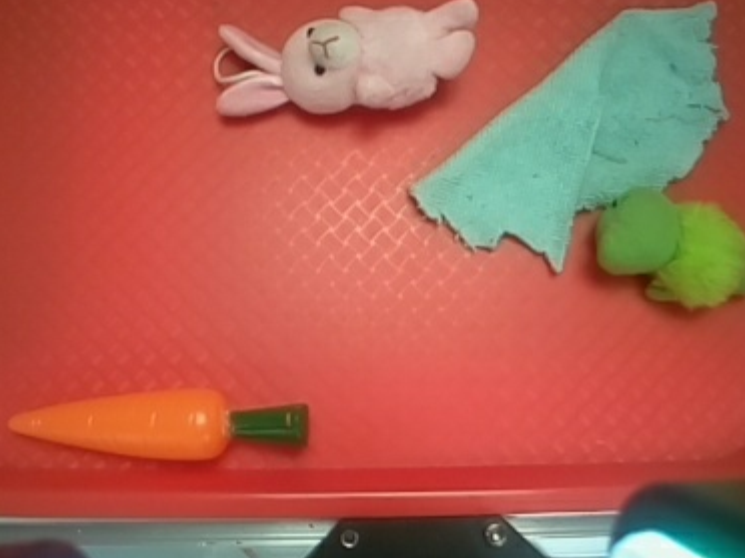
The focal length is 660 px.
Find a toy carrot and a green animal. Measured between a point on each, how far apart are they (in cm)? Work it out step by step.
Toy carrot: at (157, 427), depth ≈ 26.3 cm
Green animal: at (675, 251), depth ≈ 26.1 cm
Difference in the image plane ≈ 21.9 cm
Depth difference = 26.3 − 26.1 = 0.2 cm
Straight-line distance = √(difference in the image plane² + depth difference²) = √(21.9² + 0.2²) = 21.9 cm
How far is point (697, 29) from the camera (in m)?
0.30
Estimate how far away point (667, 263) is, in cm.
26.6
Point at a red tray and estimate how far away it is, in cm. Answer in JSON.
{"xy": [367, 487], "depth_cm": 27.5}
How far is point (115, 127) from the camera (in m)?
0.29
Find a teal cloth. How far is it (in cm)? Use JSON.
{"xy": [597, 131], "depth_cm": 29.1}
